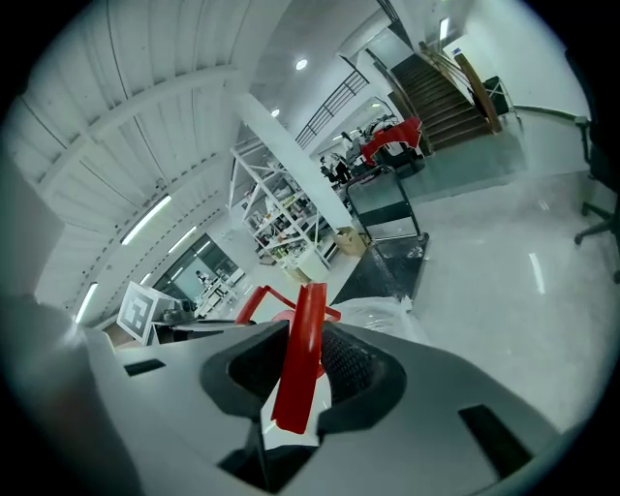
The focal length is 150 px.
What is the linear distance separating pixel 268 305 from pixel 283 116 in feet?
28.891

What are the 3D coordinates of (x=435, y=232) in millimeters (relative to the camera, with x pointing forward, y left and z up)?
(1147, -1244, 190)

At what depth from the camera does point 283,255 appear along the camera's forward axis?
335.0cm

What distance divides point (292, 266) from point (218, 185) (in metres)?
3.724

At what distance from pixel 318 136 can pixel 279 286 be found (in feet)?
25.658

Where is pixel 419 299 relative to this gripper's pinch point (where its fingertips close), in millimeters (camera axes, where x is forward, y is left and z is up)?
(744, -797, -285)

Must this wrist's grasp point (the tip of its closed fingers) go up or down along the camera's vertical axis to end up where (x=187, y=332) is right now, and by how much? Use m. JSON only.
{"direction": "down", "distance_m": 0.052}

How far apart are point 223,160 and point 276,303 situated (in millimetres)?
3149

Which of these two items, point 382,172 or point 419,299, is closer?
point 419,299

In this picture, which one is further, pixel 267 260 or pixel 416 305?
pixel 267 260

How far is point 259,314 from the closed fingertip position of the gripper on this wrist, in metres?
2.785

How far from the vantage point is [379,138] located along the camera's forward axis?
5.201 ft

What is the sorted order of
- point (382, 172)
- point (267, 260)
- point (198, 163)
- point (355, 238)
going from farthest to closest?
point (267, 260)
point (382, 172)
point (198, 163)
point (355, 238)

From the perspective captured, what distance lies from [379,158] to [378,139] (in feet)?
1.962

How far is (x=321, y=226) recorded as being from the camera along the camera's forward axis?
2492 mm

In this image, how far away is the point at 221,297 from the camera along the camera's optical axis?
500.0 cm

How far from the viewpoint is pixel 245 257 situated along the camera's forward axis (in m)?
5.929

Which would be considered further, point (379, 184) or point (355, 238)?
point (379, 184)

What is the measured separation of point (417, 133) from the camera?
1315mm

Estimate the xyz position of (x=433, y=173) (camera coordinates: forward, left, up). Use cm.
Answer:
(140.8, -162.9, 100.2)

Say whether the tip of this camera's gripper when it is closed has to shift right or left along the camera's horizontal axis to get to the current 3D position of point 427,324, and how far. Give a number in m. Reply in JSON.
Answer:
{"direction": "right", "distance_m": 0.750}

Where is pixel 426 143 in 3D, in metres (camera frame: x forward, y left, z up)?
(1.799, -2.108, 1.900)

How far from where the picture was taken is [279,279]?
306.3 centimetres

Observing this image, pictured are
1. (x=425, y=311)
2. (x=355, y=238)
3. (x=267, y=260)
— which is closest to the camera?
(x=425, y=311)

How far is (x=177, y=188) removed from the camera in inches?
84.07

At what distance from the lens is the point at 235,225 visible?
18.732 feet

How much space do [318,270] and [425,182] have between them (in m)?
1.773
